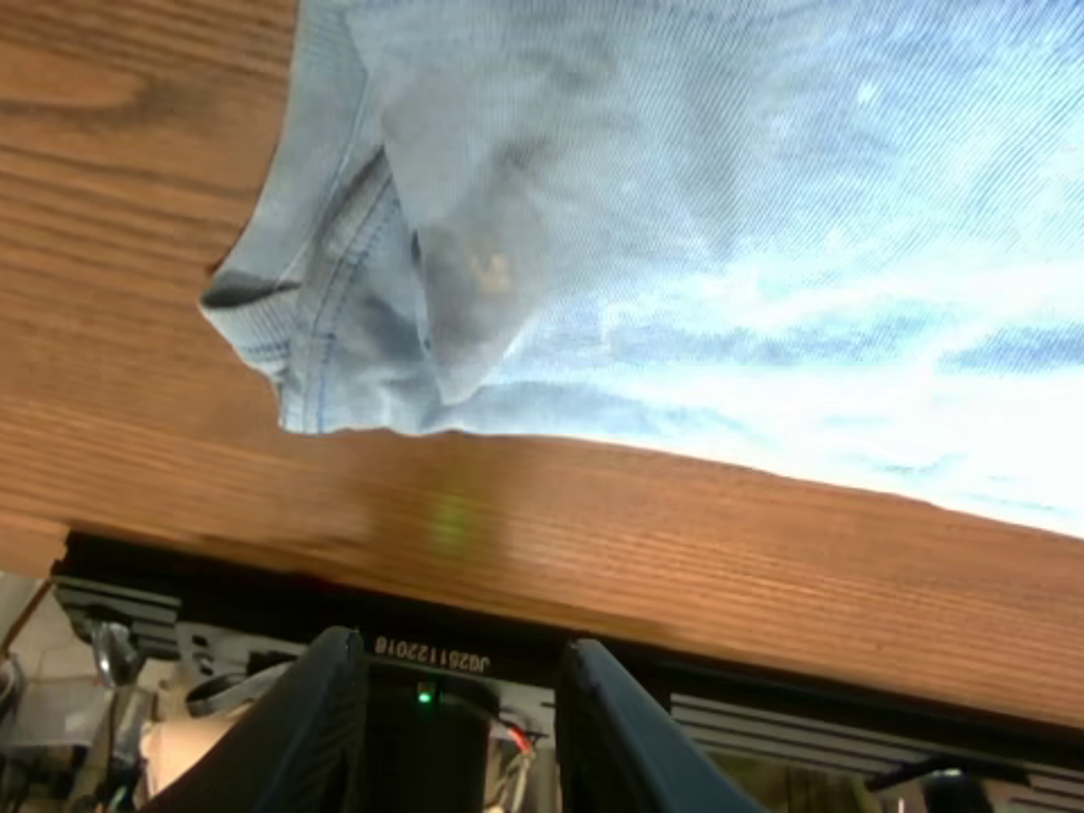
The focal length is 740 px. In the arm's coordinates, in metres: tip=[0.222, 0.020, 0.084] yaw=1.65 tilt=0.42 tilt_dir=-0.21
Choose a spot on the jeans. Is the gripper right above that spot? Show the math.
Jeans: at (766, 235)
Going straight down, the gripper lands at: (513, 282)
Gap right in the picture ≈ 0.045 m
Gap up in the picture ≈ 0.014 m
Picture right, in the arm's axes = (cos(yaw), sin(yaw)) = (cos(1.65), sin(1.65)) = (-0.079, 0.997)
Picture up, in the arm's axes = (-sin(yaw), cos(yaw)) = (-0.997, -0.079)
Move = gap right × picture right + gap up × picture up = 0.045 × (-0.079, 0.997) + 0.014 × (-0.997, -0.079) = (-0.018, 0.044) m
Goal = tip + move = (0.222, 0.020) + (-0.018, 0.044) = (0.204, 0.064) m
Length of the move = √((-0.018)² + 0.044²) = 0.048 m
Lined up (within 0.02 m)? 0.048 ≥ 0.02, so no
